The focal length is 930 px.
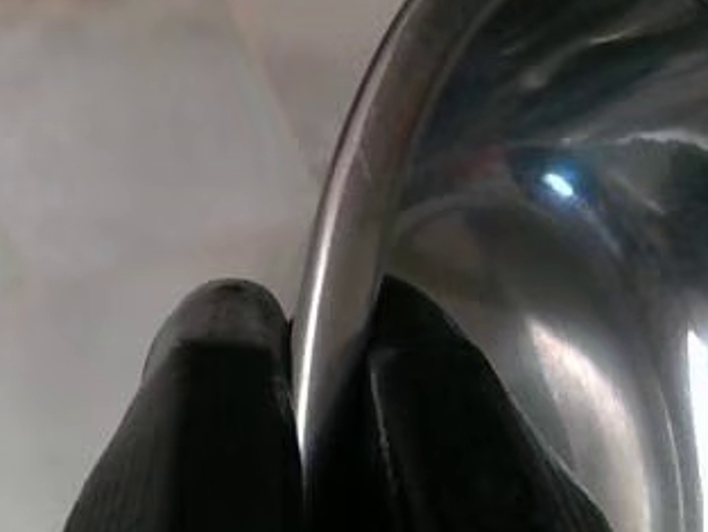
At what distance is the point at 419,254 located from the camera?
0.496 feet

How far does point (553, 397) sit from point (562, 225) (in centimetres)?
3.2

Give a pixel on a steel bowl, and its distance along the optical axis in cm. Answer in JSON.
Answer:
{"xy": [591, 315], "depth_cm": 18.3}

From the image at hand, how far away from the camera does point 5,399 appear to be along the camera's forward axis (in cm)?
65.6

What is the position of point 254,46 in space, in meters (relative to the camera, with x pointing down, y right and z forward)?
(-0.176, -0.080, 0.729)

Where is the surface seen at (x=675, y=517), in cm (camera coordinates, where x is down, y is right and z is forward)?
(5.0, 6.3, 19.1)

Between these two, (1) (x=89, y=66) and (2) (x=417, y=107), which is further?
(1) (x=89, y=66)

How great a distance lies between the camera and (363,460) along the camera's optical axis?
7.0 centimetres

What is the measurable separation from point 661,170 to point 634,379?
4.1 centimetres

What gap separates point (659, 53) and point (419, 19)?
8.5 cm

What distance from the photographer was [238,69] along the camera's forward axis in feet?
2.368

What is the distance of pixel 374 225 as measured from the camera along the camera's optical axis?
0.079 m

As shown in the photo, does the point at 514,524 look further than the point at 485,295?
No

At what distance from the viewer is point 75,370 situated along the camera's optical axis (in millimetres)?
667

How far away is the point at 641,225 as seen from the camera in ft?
0.610

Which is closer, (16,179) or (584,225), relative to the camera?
(584,225)

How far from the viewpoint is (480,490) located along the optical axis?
0.065m

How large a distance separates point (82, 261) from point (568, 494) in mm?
647
